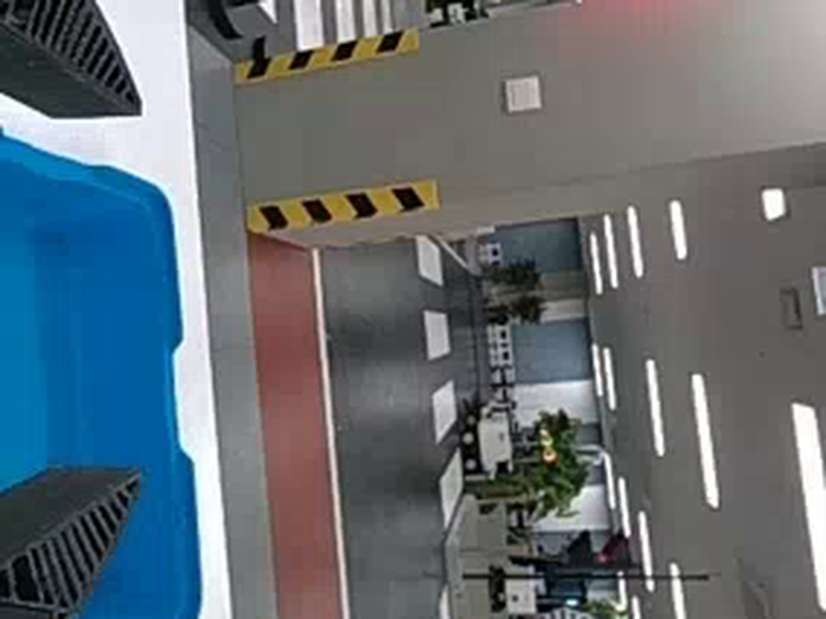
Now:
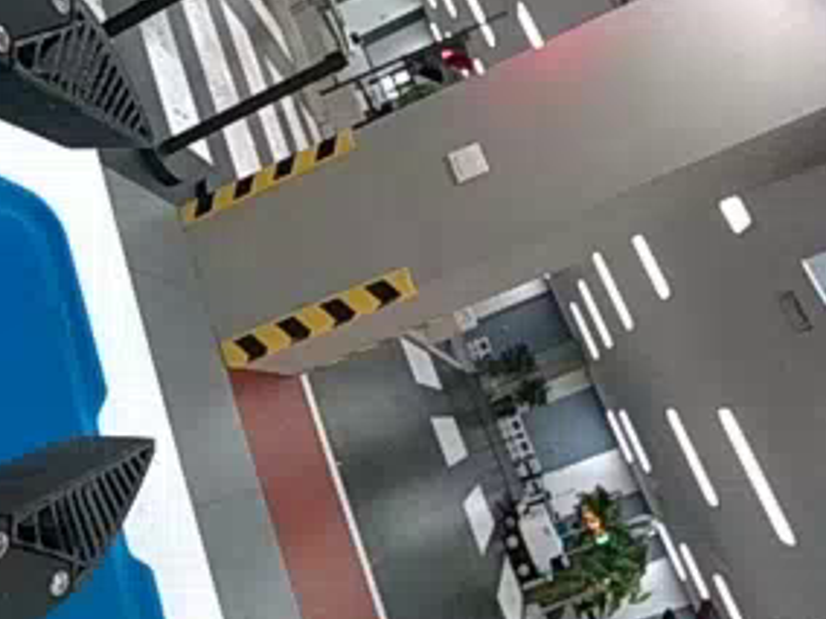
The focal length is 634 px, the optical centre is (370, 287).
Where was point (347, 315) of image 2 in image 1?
[369, 211]
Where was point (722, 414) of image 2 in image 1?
[694, 379]
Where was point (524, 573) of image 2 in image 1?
[470, 467]
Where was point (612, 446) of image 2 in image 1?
[587, 376]
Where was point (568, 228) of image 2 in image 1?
[601, 182]
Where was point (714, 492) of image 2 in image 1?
[663, 442]
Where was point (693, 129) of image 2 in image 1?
[749, 120]
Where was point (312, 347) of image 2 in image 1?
[330, 231]
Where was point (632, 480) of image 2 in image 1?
[595, 412]
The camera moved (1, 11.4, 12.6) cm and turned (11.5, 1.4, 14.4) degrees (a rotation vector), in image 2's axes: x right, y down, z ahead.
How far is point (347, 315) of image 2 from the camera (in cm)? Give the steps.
Match in image 1: (369, 211)
Lens distortion: small
Corrected for the turn = (369, 211) rotated by (-11.5, -1.4, -14.4) degrees = (351, 342)
Parallax in y = 342 - 315 = 27 px
Pixels from centre = 342 - 287 = 55 px
Depth = (focal length × move down - pixels from centre × move ahead) / parallax = (634 × 11.4 - 55 × 12.6) / 27 = (7227.6 - 693) / 27 = 6534.6 / 27 = 242.0 cm
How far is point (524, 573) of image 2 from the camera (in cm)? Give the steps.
Match in image 1: (470, 467)
Lens distortion: small
Corrected for the turn = (470, 467) rotated by (-11.5, -1.4, -14.4) degrees = (523, 580)
Parallax in y = 580 - 573 = 7 px, too small to triangulate
Estimated depth ≈ 846.0 cm
